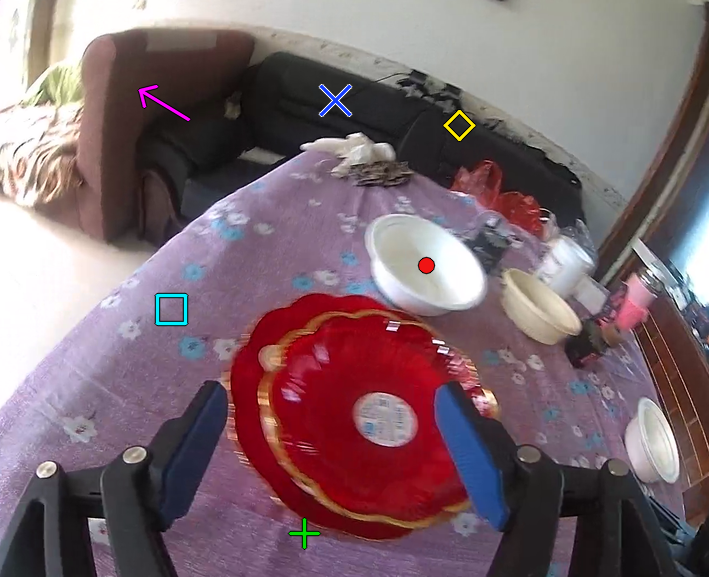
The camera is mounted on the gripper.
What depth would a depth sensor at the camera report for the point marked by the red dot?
0.451 meters
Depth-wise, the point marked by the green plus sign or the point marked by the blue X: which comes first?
The point marked by the green plus sign
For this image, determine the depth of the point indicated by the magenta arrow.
0.905 meters
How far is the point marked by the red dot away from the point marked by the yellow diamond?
1.292 meters
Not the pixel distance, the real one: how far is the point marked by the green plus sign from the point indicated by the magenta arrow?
1.384 meters
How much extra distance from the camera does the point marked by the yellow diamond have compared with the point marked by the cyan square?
1.158 meters
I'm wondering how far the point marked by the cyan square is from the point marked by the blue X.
1.448 meters
